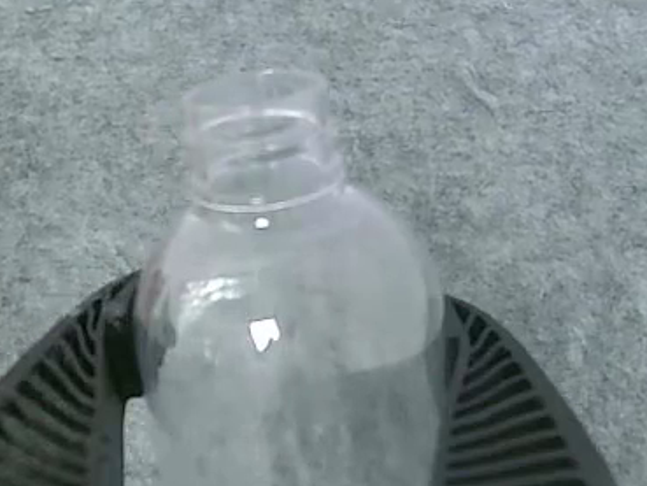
> how far apart the spot at (502,102) and the spot at (349,128)
Answer in mm. Use a full sentence.
The distance separating the spot at (502,102) and the spot at (349,128) is roughly 63 mm.
> Depth to the spot at (472,160), please. Answer in mm. Use a full sentence.
The spot at (472,160) sits 294 mm from the camera.
> Checking: how far is the spot at (646,100) from my camera right now, in mm? Use a full sentence.
The camera's distance to the spot at (646,100) comes out to 311 mm.
> Which is at a greater distance from the camera, the spot at (100,250) or the spot at (502,102)? Use a full sentence.
Ranking the spot at (100,250) and the spot at (502,102) by depth, the farther comes out as the spot at (502,102).
> What's the camera's distance to the spot at (349,128), in mm? Use a full sentence.
The spot at (349,128) sits 294 mm from the camera.
> I want to know how far the spot at (41,76) is from the camera. Answer in mm. Use a full sentence.
The spot at (41,76) has a depth from the camera of 306 mm.
> Need depth of the spot at (163,72) from the camera. Answer in mm. Use a full sentence.
In this image, the depth of the spot at (163,72) is roughly 306 mm.
